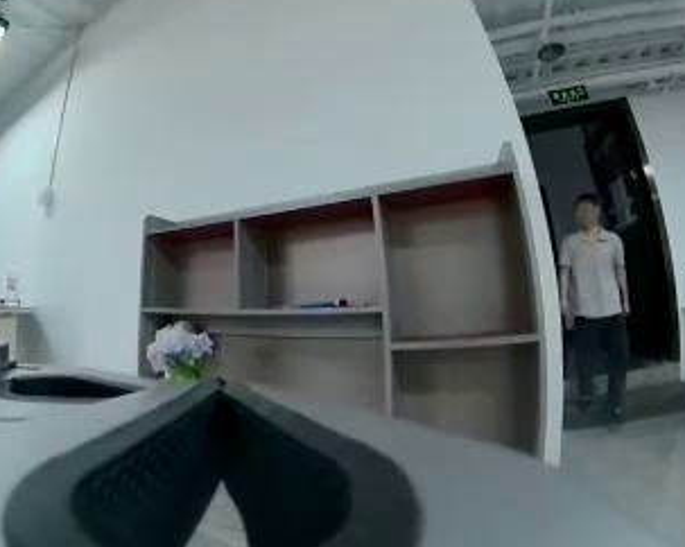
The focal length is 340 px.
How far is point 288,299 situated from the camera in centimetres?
79.6

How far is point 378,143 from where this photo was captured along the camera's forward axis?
77.8 centimetres

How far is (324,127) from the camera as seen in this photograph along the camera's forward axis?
0.817 meters

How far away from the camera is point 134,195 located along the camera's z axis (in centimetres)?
99.8

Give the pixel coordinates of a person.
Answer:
[593, 299]

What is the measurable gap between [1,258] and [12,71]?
1483 millimetres

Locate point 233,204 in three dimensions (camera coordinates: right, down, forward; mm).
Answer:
(-288, -184, 874)

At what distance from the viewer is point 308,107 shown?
2.734ft

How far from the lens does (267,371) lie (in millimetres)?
792

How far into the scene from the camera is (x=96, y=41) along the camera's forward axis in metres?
1.233

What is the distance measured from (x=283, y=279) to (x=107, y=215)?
0.780 meters

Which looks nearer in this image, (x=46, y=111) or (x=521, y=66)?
(x=46, y=111)

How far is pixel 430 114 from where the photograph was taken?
749 millimetres

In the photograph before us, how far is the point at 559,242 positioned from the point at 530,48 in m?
1.663

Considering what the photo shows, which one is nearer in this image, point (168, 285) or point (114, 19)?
point (168, 285)

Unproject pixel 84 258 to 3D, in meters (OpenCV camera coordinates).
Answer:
(-0.962, -0.028, 1.056)

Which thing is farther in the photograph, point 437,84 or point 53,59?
point 53,59

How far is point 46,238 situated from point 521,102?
349.2 cm
